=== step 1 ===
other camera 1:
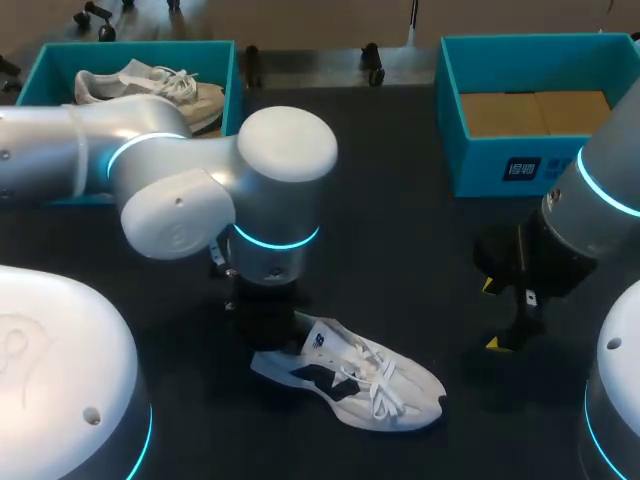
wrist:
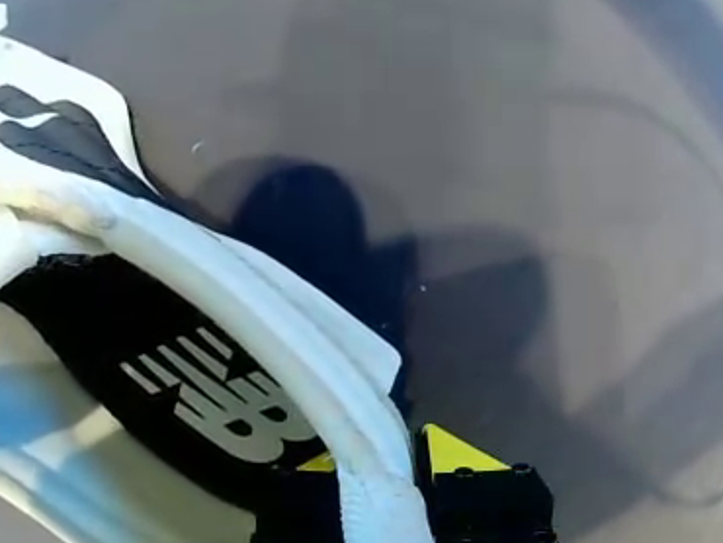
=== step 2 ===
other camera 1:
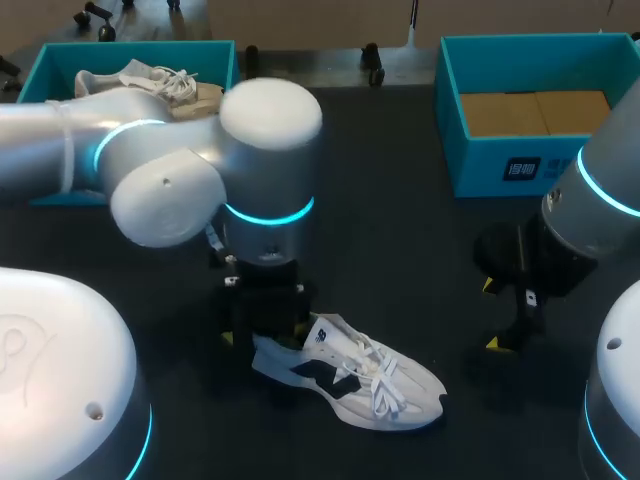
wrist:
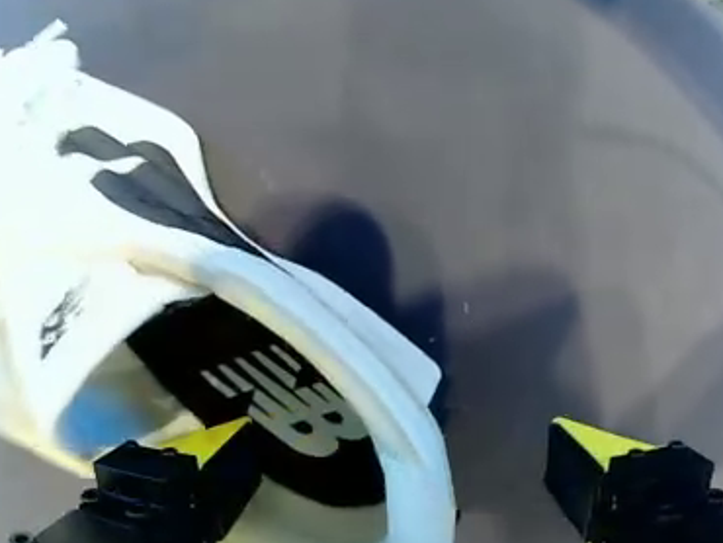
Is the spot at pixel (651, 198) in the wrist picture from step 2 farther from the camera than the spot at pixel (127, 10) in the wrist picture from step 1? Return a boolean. true
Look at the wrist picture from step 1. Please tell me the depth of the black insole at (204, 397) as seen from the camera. about 0.123 m
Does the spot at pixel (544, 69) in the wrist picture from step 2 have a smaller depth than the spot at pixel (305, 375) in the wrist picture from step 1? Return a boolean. false
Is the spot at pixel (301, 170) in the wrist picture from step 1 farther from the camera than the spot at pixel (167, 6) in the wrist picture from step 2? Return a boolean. false
